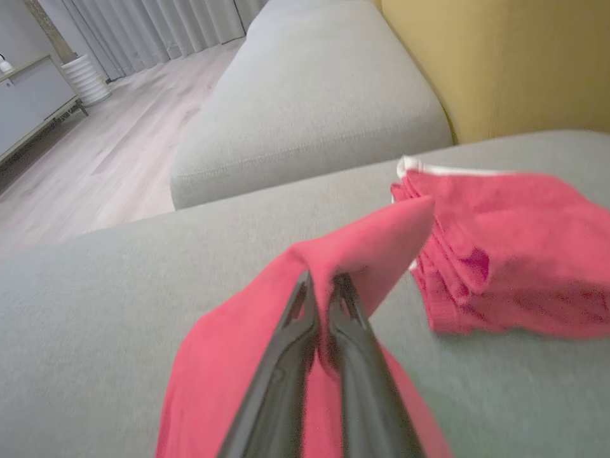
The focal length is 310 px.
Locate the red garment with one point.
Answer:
(230, 368)

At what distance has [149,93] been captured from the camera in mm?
2736

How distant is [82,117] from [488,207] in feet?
11.225

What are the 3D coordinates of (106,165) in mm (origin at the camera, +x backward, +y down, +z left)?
(-1792, -346, 1094)

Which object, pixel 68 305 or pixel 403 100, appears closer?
pixel 68 305

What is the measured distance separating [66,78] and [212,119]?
9.257 ft

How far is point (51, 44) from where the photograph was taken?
9.660 ft

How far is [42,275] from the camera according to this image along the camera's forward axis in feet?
1.412

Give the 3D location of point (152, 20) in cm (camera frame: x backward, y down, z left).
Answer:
(-334.4, -210.7, 153.9)

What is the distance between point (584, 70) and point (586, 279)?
1.255 feet

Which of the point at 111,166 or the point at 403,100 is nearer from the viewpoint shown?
the point at 403,100

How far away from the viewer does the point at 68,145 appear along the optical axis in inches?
91.58

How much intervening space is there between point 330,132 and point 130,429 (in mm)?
503

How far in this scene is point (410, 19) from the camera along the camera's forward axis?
78.5 cm

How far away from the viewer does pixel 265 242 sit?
1.104 feet

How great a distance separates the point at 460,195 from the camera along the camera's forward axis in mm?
258

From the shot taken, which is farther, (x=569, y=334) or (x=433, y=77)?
(x=433, y=77)

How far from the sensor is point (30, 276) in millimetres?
440
